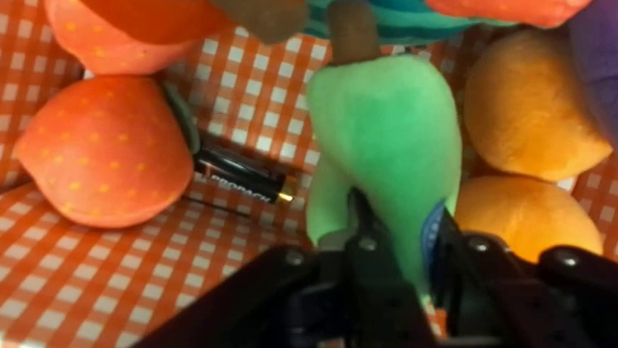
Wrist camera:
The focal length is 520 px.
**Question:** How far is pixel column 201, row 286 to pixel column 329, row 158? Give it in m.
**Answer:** About 0.059 m

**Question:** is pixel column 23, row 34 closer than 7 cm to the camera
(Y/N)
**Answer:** N

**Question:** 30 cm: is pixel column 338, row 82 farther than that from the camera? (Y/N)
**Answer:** N

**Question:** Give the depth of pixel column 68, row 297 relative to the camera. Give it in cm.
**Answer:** About 15.0 cm

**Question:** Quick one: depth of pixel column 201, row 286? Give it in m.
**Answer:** About 0.172 m

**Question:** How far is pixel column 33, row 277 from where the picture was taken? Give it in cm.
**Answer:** About 15.1 cm

